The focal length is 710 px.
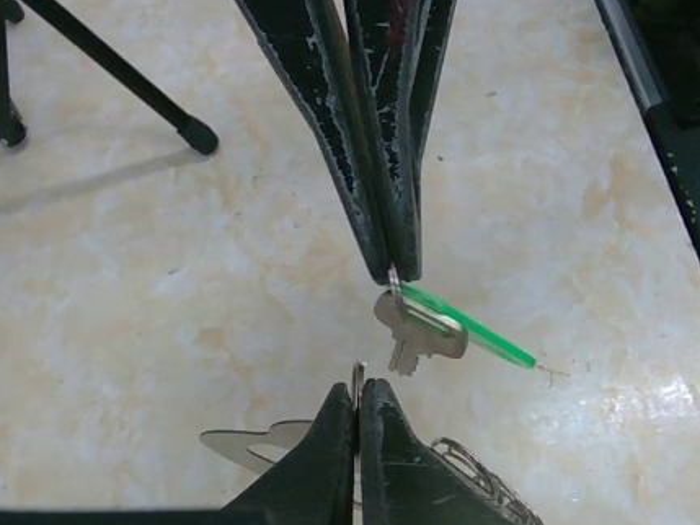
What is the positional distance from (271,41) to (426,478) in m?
0.085

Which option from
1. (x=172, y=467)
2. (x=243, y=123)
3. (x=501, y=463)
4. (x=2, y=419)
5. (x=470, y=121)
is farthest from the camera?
(x=243, y=123)

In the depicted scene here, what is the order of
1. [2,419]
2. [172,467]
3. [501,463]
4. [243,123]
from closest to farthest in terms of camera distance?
1. [501,463]
2. [172,467]
3. [2,419]
4. [243,123]

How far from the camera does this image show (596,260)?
0.391 meters

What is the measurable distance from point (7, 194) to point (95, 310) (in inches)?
5.42

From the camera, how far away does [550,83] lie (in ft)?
1.527

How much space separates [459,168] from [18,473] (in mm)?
315

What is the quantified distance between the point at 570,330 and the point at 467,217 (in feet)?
0.308

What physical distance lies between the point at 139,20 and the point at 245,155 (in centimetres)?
19.2

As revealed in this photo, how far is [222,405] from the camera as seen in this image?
1.280 ft

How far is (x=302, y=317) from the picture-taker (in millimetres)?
409

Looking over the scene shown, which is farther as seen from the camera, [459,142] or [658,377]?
[459,142]

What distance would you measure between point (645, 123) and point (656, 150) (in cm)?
2.3

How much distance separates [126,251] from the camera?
0.462m

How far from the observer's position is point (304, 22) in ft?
0.436

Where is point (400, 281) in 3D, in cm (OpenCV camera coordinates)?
(1.2, 0.4, 16.2)

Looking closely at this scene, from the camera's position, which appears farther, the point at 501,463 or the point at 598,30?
the point at 598,30

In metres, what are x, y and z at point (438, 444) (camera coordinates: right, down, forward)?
(0.045, 0.093, 0.353)

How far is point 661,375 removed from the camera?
34.9 cm

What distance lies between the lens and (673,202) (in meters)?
0.400

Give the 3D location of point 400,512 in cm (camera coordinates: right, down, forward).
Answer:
(0.6, 2.9, 8.0)

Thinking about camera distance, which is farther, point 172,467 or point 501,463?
point 172,467

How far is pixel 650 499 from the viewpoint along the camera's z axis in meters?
0.319
